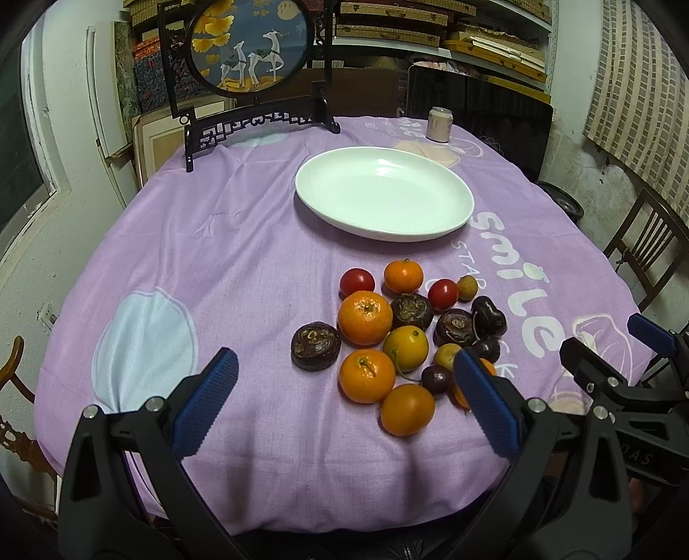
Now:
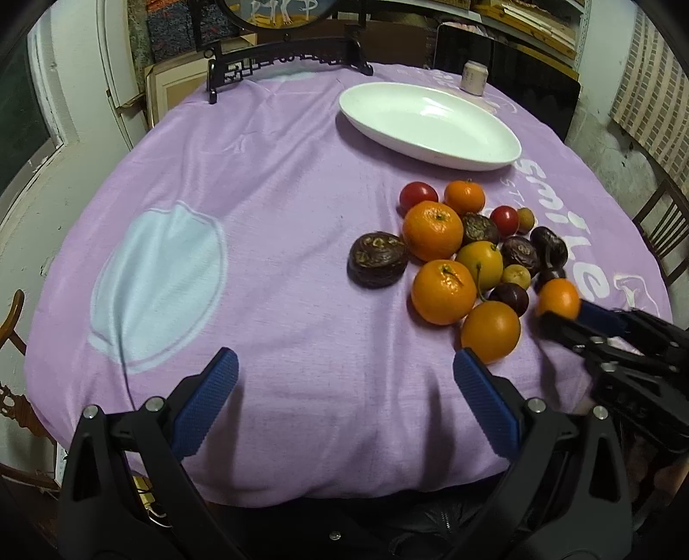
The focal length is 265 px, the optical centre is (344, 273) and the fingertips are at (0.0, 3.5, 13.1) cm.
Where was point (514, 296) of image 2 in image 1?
[433, 377]
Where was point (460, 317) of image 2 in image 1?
[382, 397]
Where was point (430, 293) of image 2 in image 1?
[350, 381]
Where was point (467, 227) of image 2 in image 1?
[398, 311]
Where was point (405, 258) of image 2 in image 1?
[336, 347]
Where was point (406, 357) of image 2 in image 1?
[333, 430]
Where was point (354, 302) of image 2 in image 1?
[295, 383]
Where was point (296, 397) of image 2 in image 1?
[248, 457]
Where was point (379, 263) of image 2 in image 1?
[311, 354]
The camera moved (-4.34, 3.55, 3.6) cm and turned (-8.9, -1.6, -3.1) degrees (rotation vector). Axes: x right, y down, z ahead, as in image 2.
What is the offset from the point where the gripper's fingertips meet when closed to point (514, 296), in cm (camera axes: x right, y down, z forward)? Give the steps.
In image 1: (433, 377)
Lens distortion: too large to triangulate
Depth: about 14.4 cm
Right of the camera: about 10.9 cm
Down from the camera: about 1.5 cm
Offset = (right, down, depth) - fingertips = (10.9, 1.5, 14.4) - (0.0, 3.5, 13.1) = (10.9, -2.0, 1.3) cm
Between the fingers? no
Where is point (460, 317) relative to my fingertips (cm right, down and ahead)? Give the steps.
In image 1: (382, 397)
Lens distortion: too large to triangulate
Depth: about 14.3 cm
Right of the camera: about 6.8 cm
Down from the camera: about 2.6 cm
Offset = (right, down, depth) - fingertips = (6.8, 2.6, 14.3) - (0.0, 3.5, 13.1) = (6.8, -0.9, 1.2) cm
Between the fingers? no
